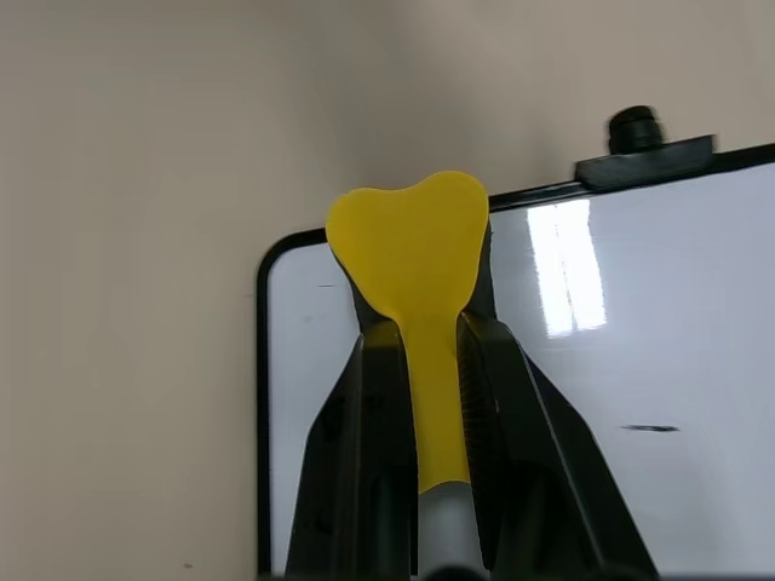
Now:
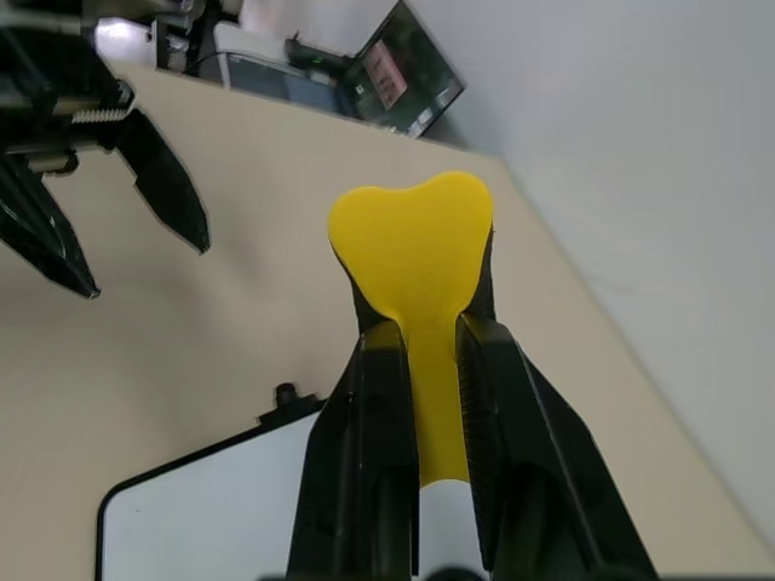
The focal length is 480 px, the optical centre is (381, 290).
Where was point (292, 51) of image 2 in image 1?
out of view
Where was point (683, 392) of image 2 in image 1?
out of view
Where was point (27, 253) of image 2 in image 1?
out of view
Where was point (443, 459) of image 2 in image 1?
on the gripper
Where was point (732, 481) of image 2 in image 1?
out of view
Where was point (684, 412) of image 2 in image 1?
out of view
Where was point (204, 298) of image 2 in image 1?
out of view
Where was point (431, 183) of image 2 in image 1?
moved
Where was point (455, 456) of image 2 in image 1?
on the gripper
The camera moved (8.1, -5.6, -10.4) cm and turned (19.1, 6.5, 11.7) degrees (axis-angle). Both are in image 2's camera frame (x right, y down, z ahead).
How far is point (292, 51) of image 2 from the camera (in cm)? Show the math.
Match in image 1: out of view, so can't triangulate
Depth ≈ 89.6 cm
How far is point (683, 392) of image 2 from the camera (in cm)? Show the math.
Match in image 1: out of view, so can't triangulate
Depth ≈ 52.2 cm
